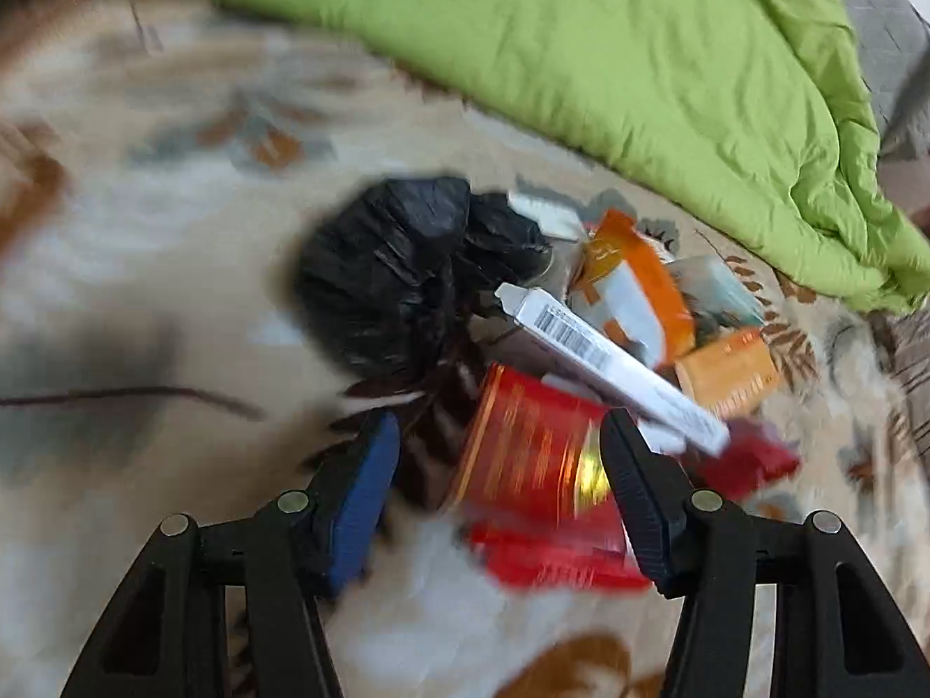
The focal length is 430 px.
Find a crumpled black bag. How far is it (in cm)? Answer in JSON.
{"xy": [399, 275], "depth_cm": 13.9}
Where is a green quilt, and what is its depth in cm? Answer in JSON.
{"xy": [574, 17], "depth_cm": 30.5}
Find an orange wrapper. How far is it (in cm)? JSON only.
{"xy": [636, 282], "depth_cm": 18.2}
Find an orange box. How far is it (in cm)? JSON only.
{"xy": [730, 372], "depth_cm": 21.8}
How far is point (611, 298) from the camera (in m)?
0.177
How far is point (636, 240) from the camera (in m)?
0.195
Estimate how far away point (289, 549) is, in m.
0.063
